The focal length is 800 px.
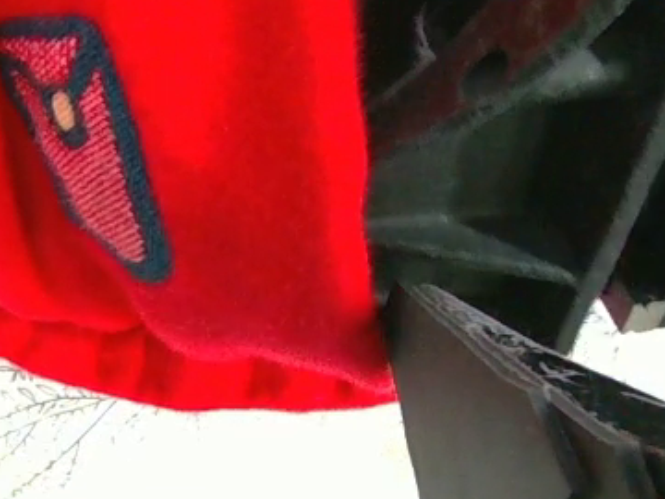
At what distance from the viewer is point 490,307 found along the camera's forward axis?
158mm

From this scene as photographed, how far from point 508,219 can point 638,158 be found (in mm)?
30

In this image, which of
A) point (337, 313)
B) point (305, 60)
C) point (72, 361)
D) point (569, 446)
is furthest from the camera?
point (72, 361)

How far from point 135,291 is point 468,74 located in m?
0.070

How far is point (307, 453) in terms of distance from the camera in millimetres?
272

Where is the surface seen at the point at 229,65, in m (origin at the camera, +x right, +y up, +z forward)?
(-0.015, 0.026, 0.112)

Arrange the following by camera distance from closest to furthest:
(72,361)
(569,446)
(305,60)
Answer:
1. (569,446)
2. (305,60)
3. (72,361)

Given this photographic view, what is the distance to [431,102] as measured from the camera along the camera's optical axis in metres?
0.125

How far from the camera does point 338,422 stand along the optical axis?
28.1 centimetres

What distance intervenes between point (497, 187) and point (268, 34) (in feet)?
0.179

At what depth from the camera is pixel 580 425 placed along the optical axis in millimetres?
86

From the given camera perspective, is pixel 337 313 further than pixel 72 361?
No

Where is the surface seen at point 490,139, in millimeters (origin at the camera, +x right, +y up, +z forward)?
(25, 18, 135)

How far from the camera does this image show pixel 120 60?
0.366 feet

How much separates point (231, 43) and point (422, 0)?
52 millimetres

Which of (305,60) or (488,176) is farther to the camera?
(488,176)

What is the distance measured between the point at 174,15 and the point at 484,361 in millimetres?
62

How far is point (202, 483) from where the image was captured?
25.1 centimetres

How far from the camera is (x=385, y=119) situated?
0.432ft

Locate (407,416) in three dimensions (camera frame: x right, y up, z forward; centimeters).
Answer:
(1.2, -2.8, 14.2)

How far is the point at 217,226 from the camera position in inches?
5.16

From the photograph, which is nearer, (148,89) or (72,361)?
(148,89)

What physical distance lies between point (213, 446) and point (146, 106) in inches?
6.43
